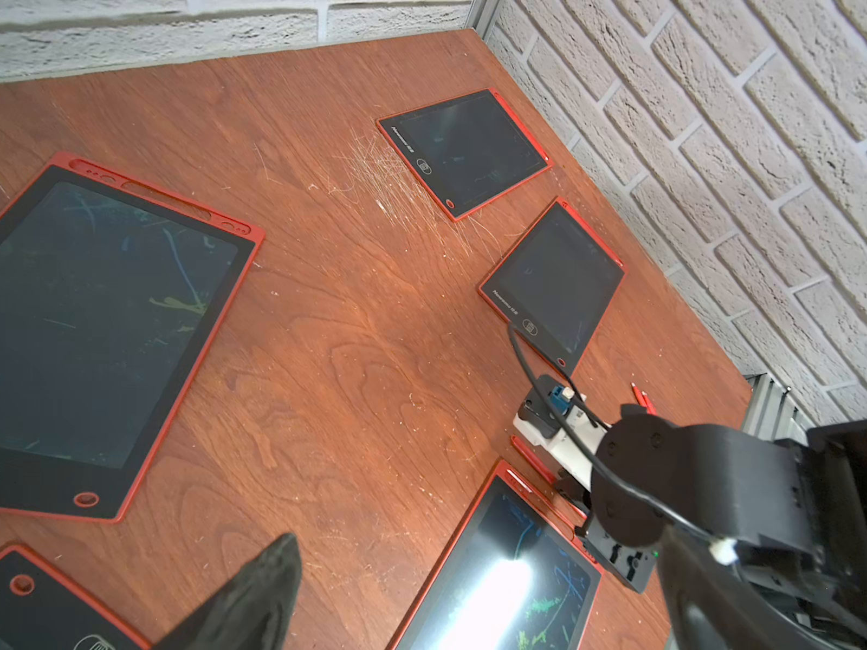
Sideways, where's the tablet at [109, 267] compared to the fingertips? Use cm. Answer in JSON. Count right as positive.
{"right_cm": -27.0}
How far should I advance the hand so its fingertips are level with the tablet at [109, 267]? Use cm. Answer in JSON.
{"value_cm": 19.3}
